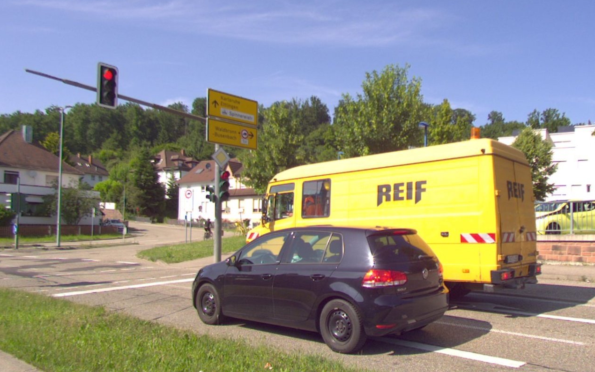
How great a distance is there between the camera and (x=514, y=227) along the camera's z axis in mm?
6802

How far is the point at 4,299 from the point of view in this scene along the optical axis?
26.9ft

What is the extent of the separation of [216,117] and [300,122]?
552 inches

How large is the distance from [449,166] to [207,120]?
39.4ft

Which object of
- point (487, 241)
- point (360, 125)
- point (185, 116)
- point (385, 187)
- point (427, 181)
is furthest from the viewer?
point (360, 125)

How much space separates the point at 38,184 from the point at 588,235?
186 feet

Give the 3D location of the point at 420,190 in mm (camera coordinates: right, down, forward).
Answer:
(2095, 73, 7805)

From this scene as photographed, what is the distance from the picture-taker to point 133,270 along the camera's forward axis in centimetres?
1737

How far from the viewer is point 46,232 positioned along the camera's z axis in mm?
51983

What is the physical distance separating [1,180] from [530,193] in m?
58.1

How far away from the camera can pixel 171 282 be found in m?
12.8

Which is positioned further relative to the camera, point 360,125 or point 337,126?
point 337,126

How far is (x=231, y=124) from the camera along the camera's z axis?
18.4 metres

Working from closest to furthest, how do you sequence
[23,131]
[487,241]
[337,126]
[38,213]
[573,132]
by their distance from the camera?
[487,241] < [337,126] < [38,213] < [573,132] < [23,131]

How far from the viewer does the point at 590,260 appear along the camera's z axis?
508 inches

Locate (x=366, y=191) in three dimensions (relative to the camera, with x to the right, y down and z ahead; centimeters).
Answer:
(128, 11, 849)

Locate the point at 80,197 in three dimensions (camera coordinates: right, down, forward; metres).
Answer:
(-22.24, 1.22, 50.90)

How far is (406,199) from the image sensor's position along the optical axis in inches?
310

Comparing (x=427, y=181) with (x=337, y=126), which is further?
(x=337, y=126)

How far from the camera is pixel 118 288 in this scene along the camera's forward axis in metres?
11.7

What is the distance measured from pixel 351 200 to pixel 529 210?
315 centimetres

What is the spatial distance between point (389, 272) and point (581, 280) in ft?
27.2

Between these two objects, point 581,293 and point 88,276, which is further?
point 88,276
